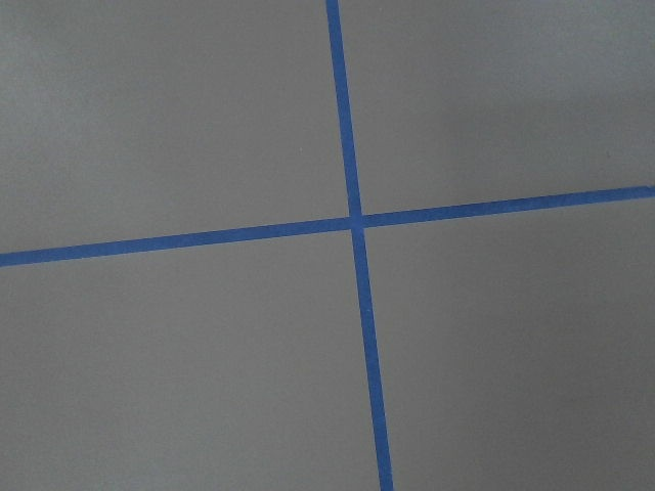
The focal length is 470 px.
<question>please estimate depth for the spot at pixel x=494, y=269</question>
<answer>Maybe 0.372 meters.</answer>
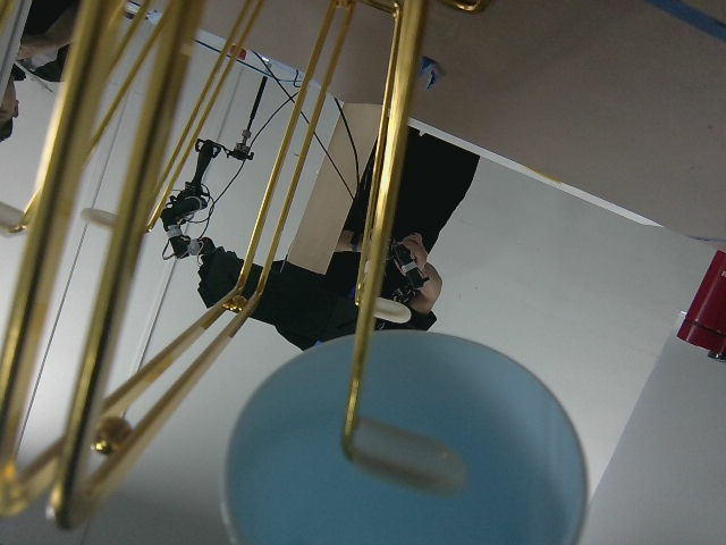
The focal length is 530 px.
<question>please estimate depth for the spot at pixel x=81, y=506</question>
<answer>Maybe 0.089 meters.</answer>
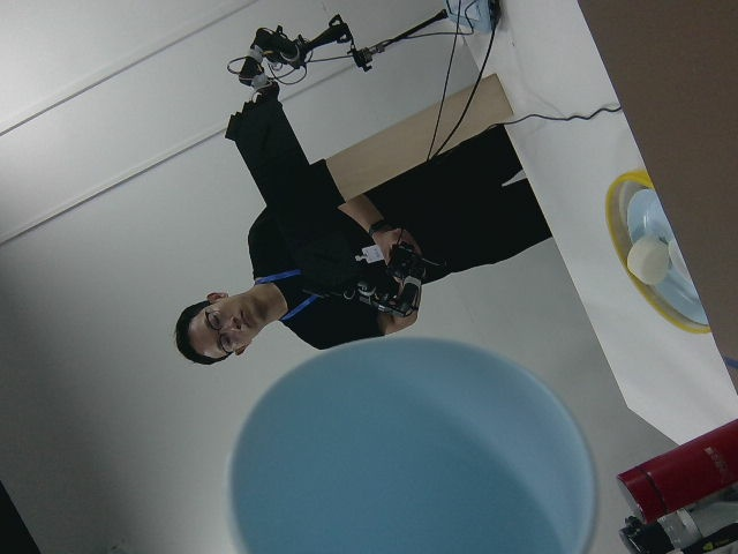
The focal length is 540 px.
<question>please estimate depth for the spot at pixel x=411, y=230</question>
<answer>Maybe 1.578 meters.</answer>
